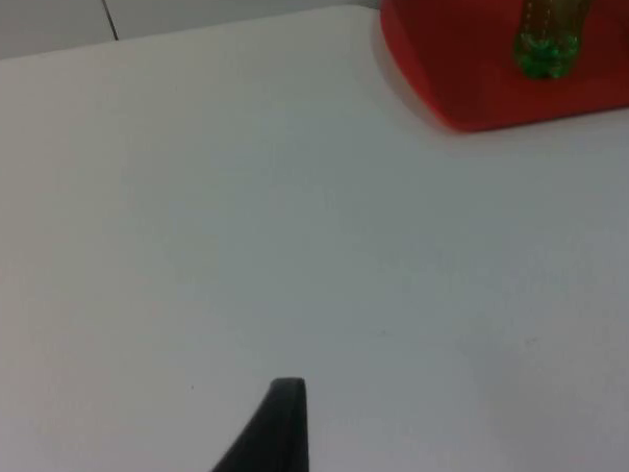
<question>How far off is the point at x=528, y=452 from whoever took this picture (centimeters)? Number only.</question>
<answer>40.2</answer>
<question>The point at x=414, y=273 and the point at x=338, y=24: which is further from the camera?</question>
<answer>point at x=338, y=24</answer>
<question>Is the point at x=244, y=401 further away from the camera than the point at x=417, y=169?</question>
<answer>No.</answer>
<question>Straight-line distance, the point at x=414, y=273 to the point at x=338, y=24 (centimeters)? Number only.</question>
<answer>36.2</answer>
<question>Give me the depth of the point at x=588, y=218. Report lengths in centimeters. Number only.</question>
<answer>52.6</answer>
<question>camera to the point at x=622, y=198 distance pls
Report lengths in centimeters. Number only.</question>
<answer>53.9</answer>
